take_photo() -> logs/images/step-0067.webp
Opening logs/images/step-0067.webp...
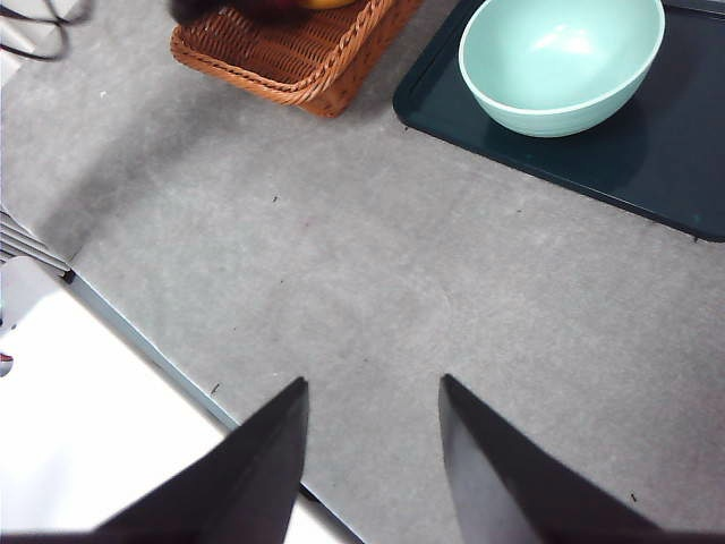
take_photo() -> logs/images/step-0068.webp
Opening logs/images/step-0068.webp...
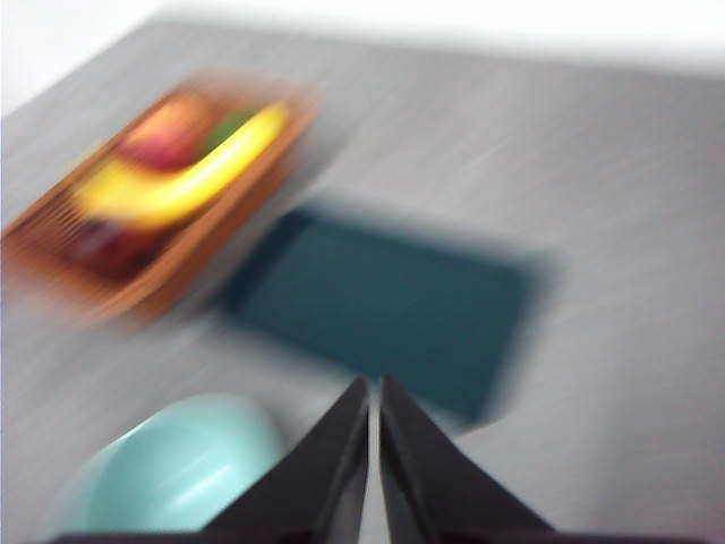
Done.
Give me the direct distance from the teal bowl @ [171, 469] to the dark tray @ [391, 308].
~204 millimetres
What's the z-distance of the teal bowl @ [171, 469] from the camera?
~356 millimetres
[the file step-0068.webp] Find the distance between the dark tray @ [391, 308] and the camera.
~433 millimetres
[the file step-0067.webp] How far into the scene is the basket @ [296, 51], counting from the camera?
~475 millimetres
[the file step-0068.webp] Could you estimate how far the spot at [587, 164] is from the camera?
~518 millimetres
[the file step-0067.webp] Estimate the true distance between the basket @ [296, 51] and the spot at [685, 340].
~393 millimetres
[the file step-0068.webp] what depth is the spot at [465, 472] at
~79 millimetres
